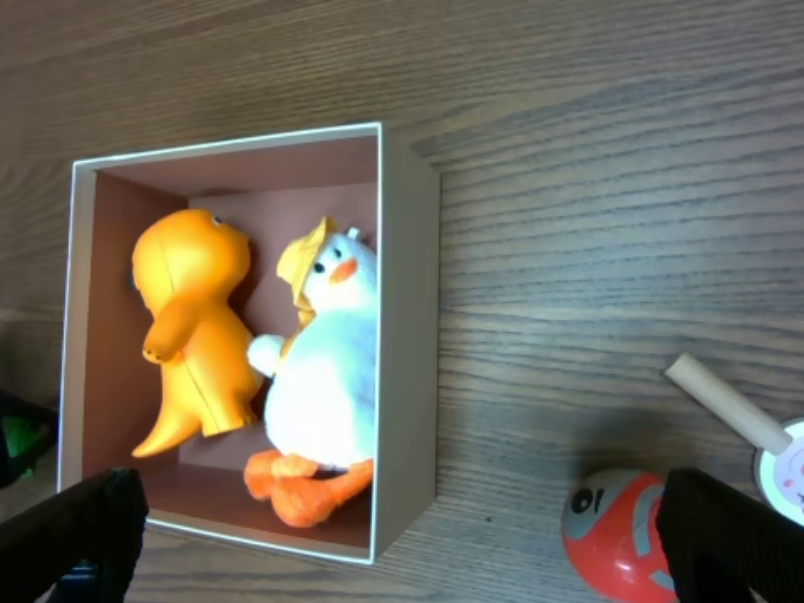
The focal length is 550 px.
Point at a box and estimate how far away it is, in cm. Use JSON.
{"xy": [273, 181], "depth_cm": 33.7}
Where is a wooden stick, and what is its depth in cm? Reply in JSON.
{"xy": [712, 392], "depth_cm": 25.1}
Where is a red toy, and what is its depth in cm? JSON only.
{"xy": [612, 505], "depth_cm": 23.1}
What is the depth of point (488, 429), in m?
0.303
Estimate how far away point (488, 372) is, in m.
0.305
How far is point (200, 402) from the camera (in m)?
0.302
